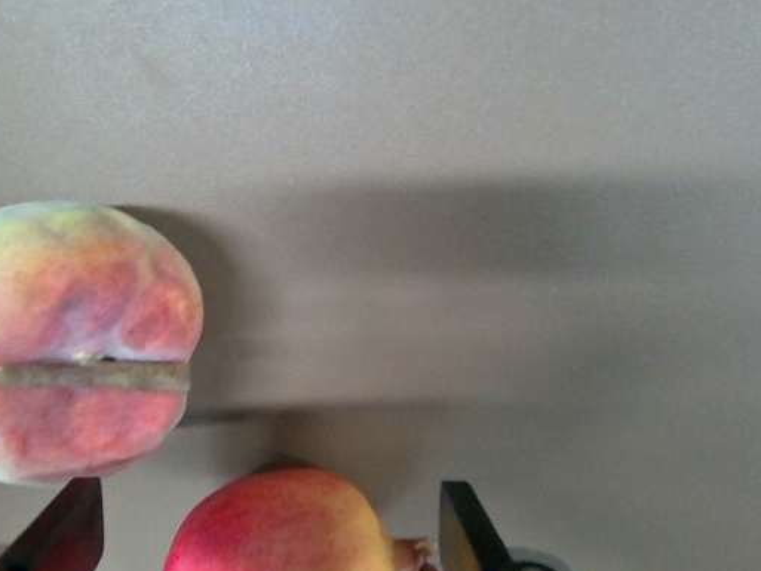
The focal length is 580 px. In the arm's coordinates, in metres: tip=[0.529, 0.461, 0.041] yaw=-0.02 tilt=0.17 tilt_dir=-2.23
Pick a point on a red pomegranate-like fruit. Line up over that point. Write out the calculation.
Red pomegranate-like fruit: pixel (284, 567)
Spot straight below the gripper: (277, 494)
Error right in the picture ~ 0.005 m
Error up in the picture ~ -0.008 m
Picture right, in the arm's axes = (cos(yaw), sin(yaw)) = (cos(-0.02), sin(-0.02)) = (1.000, -0.020)
Picture up, in the arm's axes = (-sin(yaw), cos(yaw)) = (0.020, 1.000)
Move = error right * picture right + error up * picture up = 0.005 * (1.000, -0.020) + (-0.008) * (0.020, 1.000) = (0.005, -0.008) m
Target = tip + move = (0.529, 0.461) + (0.005, -0.008) = (0.534, 0.453) m
Distance to move = sqrt(0.005**2 + (-0.008)**2) = 0.009 m
Lined up before moving (within 0.02 m)? 0.009 < 0.02, so yes
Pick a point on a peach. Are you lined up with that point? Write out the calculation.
Peach: pixel (57, 344)
Spot straight below the gripper: (277, 494)
Error right in the picture ~ -0.048 m
Error up in the picture ~ 0.052 m
Picture right, in the arm's axes = (cos(yaw), sin(yaw)) = (cos(-0.02), sin(-0.02)) = (1.000, -0.020)
Picture up, in the arm's axes = (-sin(yaw), cos(yaw)) = (0.020, 1.000)
Move = error right * picture right + error up * picture up = -0.048 * (1.000, -0.020) + 0.052 * (0.020, 1.000) = (-0.047, 0.053) m
Target = tip + move = (0.529, 0.461) + (-0.047, 0.053) = (0.482, 0.514) m
Distance to move = sqrt((-0.047)**2 + 0.053**2) = 0.071 m
Lined up (within 0.02 m)? 0.071 >= 0.02, so no
